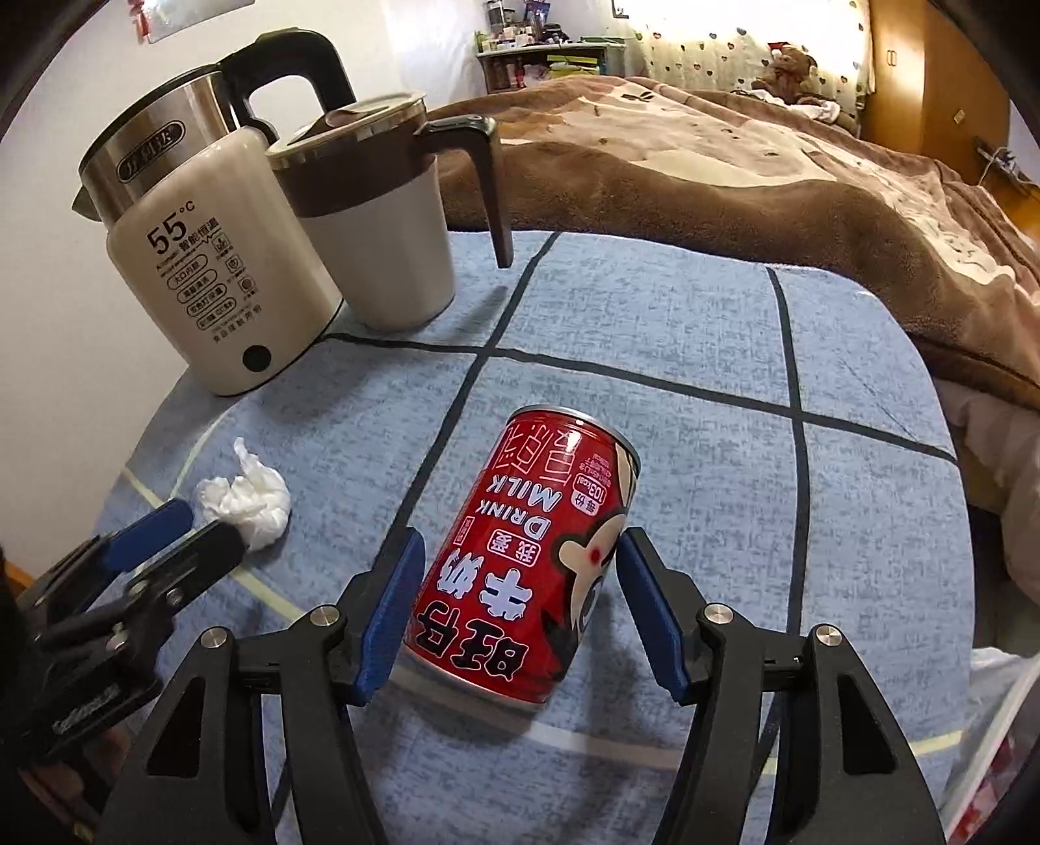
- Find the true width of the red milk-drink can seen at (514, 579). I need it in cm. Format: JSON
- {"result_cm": 4.6}
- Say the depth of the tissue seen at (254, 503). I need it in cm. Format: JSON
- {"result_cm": 14.6}
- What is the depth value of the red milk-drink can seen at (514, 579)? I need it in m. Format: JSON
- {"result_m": 0.098}
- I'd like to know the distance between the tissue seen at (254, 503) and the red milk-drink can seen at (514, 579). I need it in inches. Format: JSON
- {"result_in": 4.8}
